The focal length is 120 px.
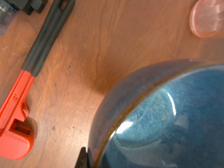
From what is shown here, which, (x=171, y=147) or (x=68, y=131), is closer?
(x=171, y=147)

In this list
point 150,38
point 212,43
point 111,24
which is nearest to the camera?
point 111,24

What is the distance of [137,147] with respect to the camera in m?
0.15

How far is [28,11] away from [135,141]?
0.19m

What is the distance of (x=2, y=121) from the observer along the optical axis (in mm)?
140

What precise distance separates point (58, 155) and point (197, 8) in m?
0.32

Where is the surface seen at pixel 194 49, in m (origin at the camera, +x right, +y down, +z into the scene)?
(0.146, -0.058, 0.249)

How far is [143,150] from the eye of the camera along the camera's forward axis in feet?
0.49

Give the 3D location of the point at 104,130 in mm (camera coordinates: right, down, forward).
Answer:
(-4, 23, 67)

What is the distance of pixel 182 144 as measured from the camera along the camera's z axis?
0.479 ft

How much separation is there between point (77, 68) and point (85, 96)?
4.3 cm

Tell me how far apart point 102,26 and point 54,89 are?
0.11 meters

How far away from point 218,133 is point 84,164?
0.12 metres

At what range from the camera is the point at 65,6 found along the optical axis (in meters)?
0.14

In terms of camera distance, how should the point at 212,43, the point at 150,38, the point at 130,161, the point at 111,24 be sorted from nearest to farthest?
the point at 130,161 < the point at 111,24 < the point at 150,38 < the point at 212,43

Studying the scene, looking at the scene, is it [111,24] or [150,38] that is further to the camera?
[150,38]

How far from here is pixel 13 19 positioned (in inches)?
5.35

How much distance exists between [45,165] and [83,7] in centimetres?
23.7

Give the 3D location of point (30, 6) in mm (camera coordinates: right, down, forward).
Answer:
(-95, -85, 129)

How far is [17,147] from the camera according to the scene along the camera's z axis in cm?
15.0

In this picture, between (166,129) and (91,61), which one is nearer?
(166,129)

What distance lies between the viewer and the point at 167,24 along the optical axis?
217mm

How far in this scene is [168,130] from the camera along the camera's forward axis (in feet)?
0.51
